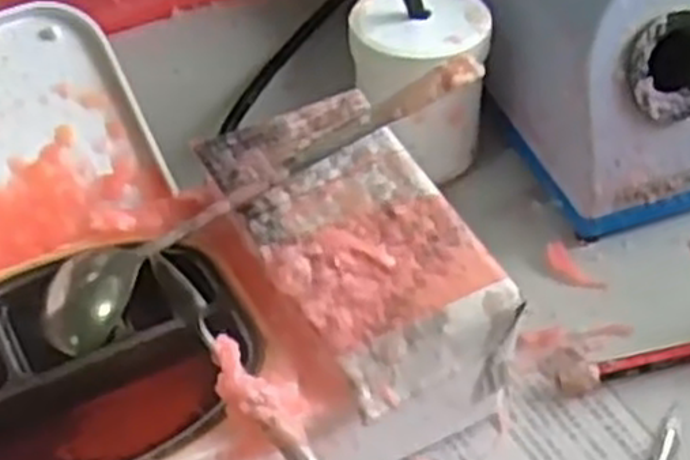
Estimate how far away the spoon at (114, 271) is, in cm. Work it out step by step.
Opposite edges: (53, 346), (464, 55)
Actual span across the line of sight: about 17.2 cm
Apparent span = sqrt((464 - 53)^2 + (346 - 55)^2) = 504 px
Focal length: about 1010 px
Distance = focal length * actual span / apparent span = 1010 * 17.2 / 504 = 34.5 cm
